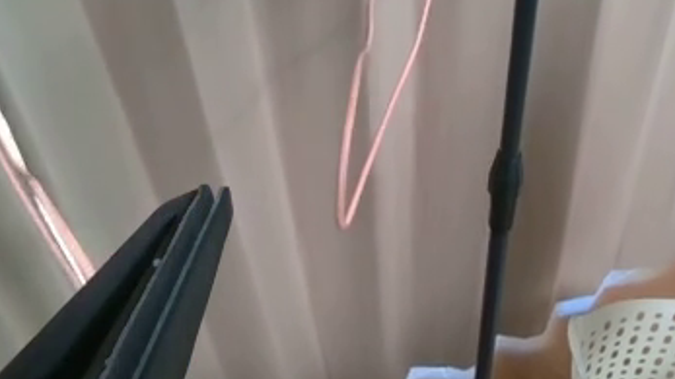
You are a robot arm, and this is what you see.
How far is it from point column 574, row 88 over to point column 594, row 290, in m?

0.686 metres

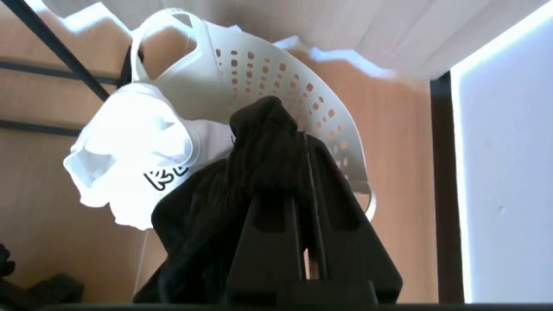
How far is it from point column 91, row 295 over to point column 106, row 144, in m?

0.464 metres

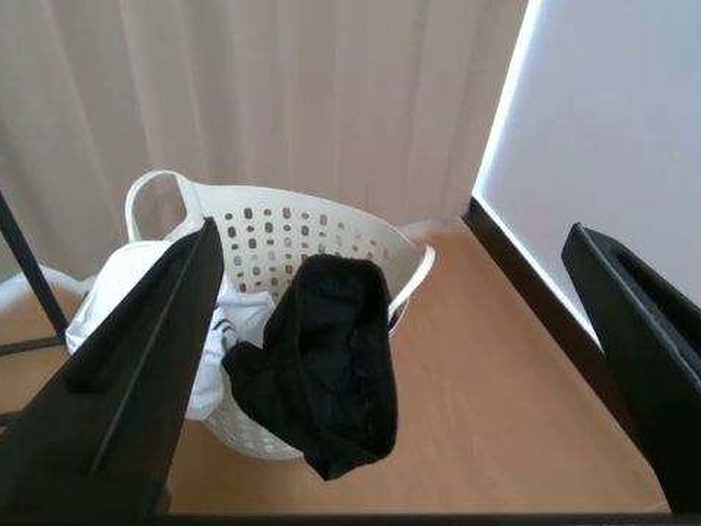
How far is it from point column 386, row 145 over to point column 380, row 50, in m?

0.227 metres

